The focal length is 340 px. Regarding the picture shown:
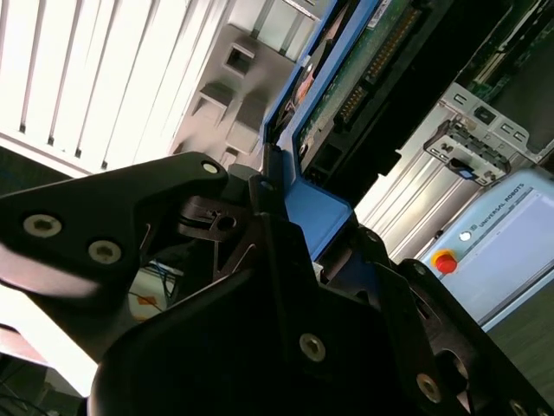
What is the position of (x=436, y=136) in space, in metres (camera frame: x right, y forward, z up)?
(0.163, 0.347, 0.071)

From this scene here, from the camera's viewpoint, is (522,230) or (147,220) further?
(522,230)

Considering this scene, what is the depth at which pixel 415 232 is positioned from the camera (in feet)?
1.84

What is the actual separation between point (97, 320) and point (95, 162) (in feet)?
1.68

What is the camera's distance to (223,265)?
10.7 cm

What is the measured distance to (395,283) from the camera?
99mm

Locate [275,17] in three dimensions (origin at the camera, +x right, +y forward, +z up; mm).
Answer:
(-1, 408, 225)

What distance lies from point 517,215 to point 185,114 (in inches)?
19.52

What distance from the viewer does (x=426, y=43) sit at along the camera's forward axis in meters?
0.11

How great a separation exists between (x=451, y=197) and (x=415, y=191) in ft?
0.19

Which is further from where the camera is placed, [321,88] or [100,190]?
[321,88]

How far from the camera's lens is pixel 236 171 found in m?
0.13

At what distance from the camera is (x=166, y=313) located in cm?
6.7

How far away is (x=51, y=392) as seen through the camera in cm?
199.2

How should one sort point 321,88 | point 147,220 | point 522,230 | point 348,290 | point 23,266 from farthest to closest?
point 522,230, point 321,88, point 348,290, point 147,220, point 23,266

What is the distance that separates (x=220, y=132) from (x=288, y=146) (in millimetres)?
334

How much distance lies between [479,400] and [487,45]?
380 millimetres

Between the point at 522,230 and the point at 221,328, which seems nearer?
the point at 221,328

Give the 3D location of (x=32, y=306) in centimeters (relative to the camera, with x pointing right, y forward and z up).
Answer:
(-4.7, 6.5, -1.9)

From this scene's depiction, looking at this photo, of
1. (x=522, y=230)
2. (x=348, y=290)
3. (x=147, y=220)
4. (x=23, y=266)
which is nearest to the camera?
(x=23, y=266)

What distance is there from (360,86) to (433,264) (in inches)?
19.03

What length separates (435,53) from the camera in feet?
0.36

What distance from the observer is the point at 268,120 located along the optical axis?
0.23m
